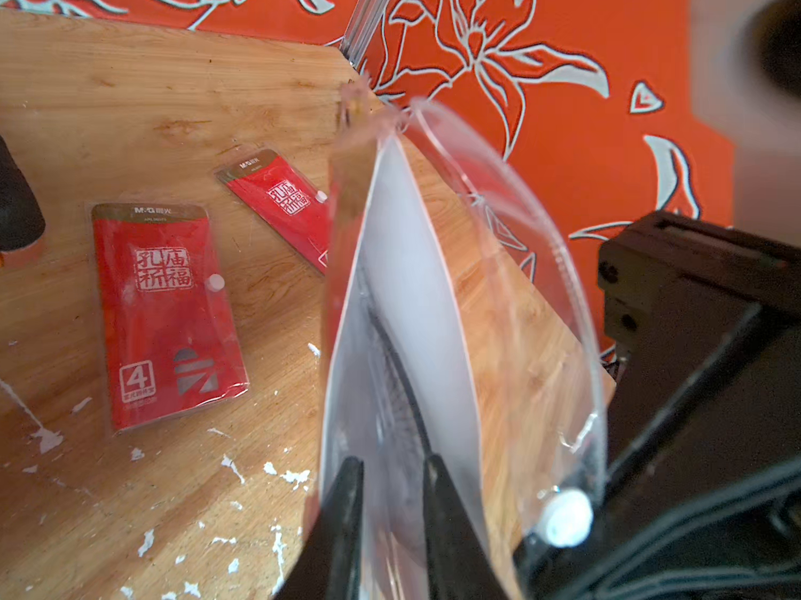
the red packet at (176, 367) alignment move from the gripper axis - Left 14cm / down 8cm
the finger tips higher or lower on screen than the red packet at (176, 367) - Lower
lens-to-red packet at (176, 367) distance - 24cm
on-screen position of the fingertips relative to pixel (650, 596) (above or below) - Above
